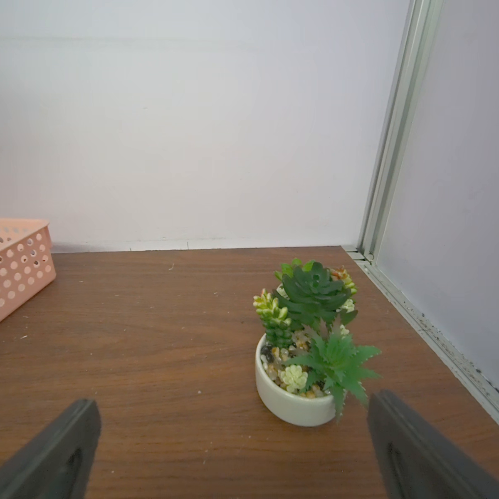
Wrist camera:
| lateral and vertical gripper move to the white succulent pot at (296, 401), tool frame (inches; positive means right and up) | 2.2, -4.1 |
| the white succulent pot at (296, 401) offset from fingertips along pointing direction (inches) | 3.2 |
